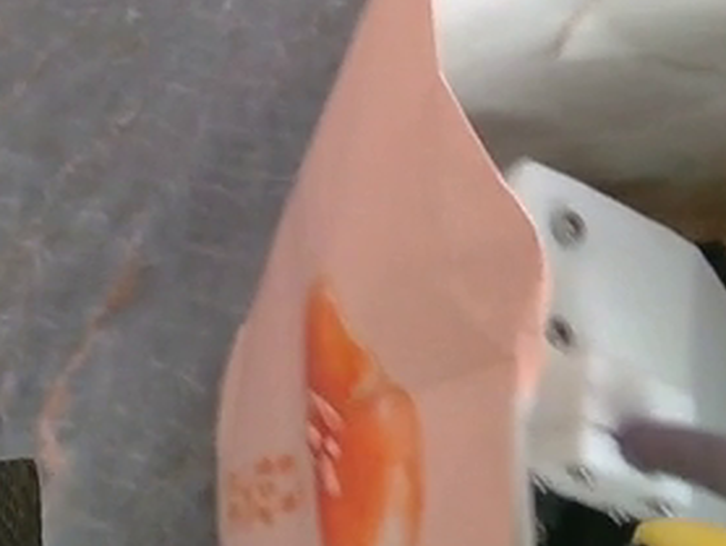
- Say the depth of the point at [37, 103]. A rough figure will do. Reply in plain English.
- 382 millimeters or so.
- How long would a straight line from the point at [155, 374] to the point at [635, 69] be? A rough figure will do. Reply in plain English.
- Looks like 229 millimeters.
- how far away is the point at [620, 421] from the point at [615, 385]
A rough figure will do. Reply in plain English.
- Straight line: 8 millimeters.
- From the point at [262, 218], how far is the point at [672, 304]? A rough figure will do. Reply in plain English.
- They're about 220 millimeters apart.
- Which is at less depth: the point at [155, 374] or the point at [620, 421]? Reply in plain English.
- The point at [620, 421] is closest.
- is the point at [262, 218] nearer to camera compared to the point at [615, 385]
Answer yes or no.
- no
